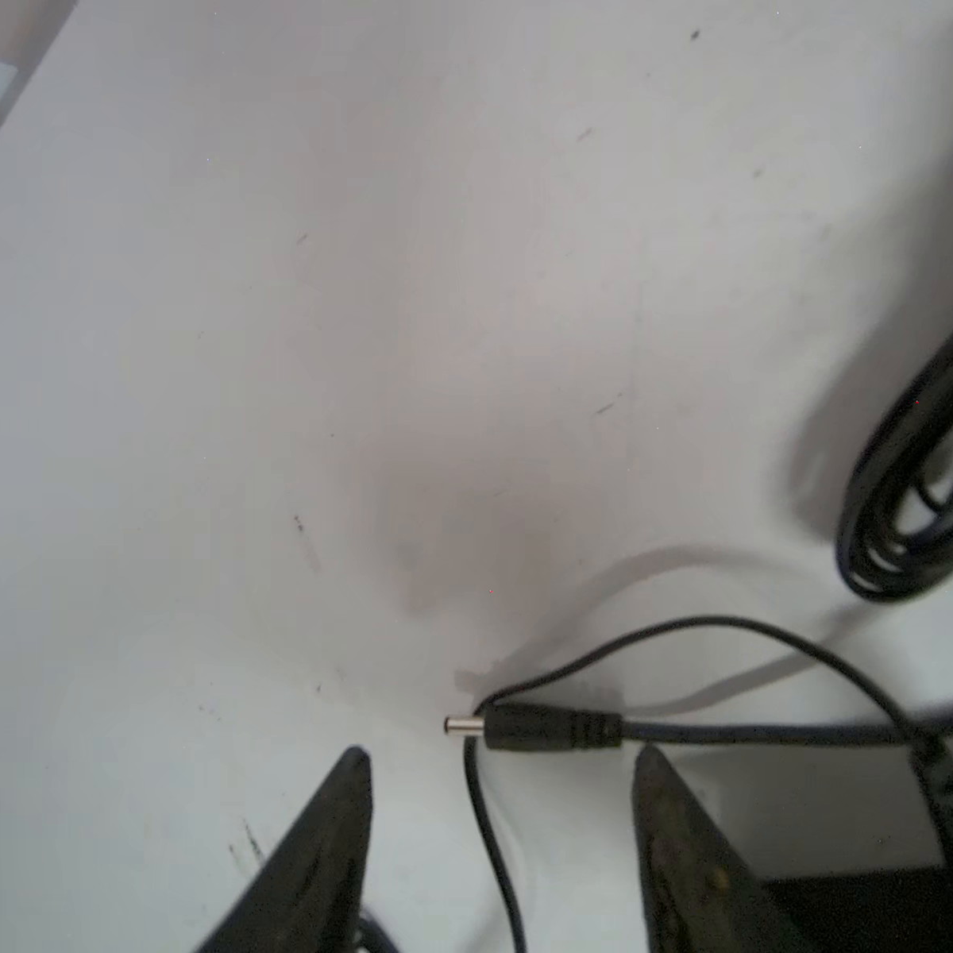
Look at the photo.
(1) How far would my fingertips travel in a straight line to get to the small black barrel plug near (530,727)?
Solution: About 1.5 centimeters straight-line.
